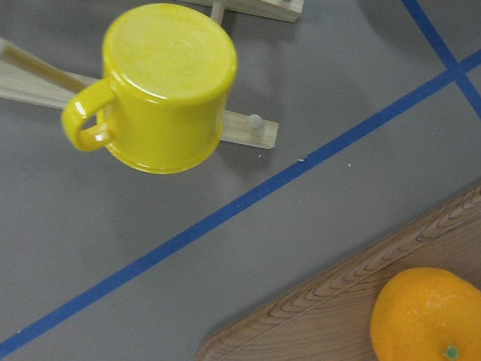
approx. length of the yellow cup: 0.096 m
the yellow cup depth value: 0.187 m
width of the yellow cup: 0.063 m
